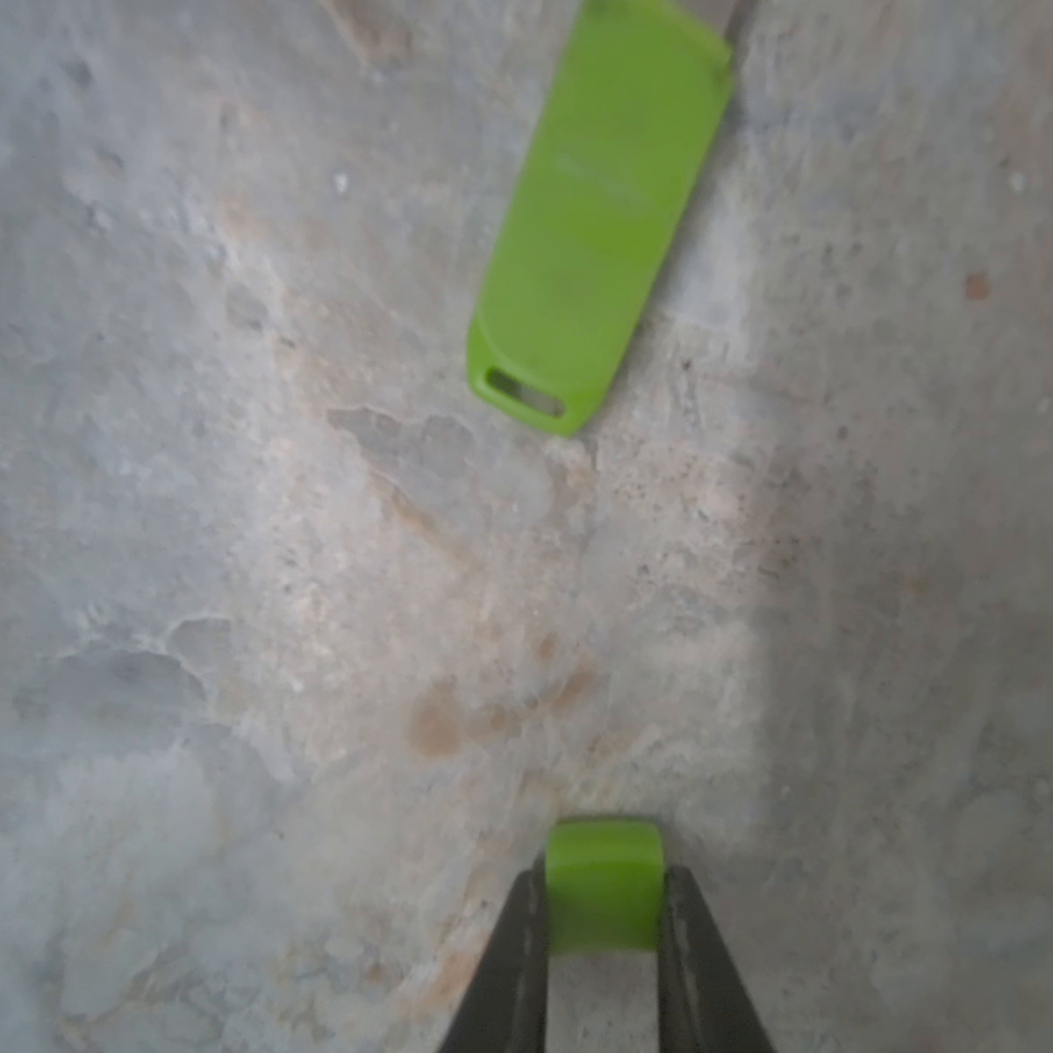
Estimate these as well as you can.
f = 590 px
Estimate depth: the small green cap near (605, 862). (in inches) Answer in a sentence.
In camera coordinates, the small green cap near (605, 862) has a depth of 3.4 in.
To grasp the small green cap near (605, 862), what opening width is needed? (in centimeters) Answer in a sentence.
From the image, the width of the small green cap near (605, 862) is estimated at 1.7 cm.
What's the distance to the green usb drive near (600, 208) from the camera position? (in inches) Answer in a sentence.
In this image, the depth of the green usb drive near (600, 208) is roughly 2.8 in.
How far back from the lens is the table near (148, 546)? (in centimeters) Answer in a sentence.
Looking through the camera, the table near (148, 546) is about 8.3 cm away.
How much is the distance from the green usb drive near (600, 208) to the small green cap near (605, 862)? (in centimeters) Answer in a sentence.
Going straight from the green usb drive near (600, 208) to the small green cap near (605, 862) covers 8.2 cm.
